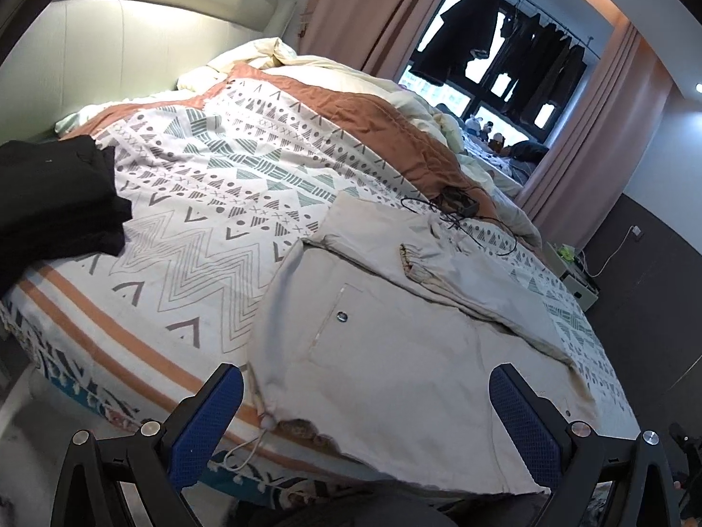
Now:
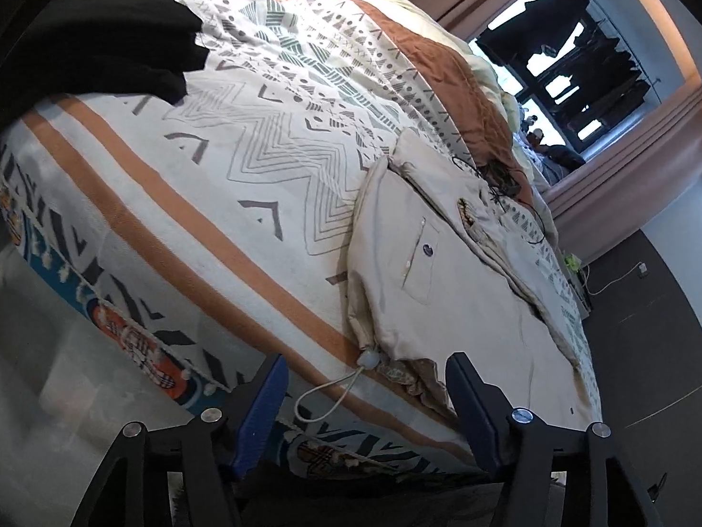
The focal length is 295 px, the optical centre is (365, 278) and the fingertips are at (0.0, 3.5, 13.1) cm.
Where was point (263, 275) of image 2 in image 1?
[189, 375]
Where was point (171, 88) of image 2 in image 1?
[111, 245]
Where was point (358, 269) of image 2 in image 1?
[250, 360]
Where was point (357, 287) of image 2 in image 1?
[251, 374]
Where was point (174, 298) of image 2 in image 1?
[139, 398]
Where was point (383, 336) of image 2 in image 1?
[268, 407]
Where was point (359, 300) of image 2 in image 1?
[254, 383]
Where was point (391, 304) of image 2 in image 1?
[292, 378]
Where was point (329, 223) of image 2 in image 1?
[243, 321]
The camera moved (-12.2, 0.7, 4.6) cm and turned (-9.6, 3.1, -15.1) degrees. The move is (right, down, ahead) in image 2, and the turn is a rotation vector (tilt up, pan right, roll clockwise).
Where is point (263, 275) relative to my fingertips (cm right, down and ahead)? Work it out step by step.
In image 1: (189, 375)
Lens distortion: too large to triangulate
Depth by eye ~ 17.6 cm
Right of the camera ~ -6.3 cm
Down from the camera ~ -0.2 cm
Offset = (right, down, depth) - fingertips = (-6.3, -0.2, 17.6) - (0.0, 3.5, 13.1) = (-6.3, -3.7, 4.5) cm
If I closed now, would that point be between the fingertips? no
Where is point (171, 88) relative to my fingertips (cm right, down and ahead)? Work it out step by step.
In image 1: (111, 245)
Lens distortion: too large to triangulate
Depth by eye ~ 17.5 cm
Right of the camera ~ -17.0 cm
Down from the camera ~ -16.8 cm
Offset = (right, down, depth) - fingertips = (-17.0, -16.8, 17.5) - (0.0, 3.5, 13.1) = (-17.0, -20.3, 4.4) cm
If I closed now, would that point be between the fingertips? no
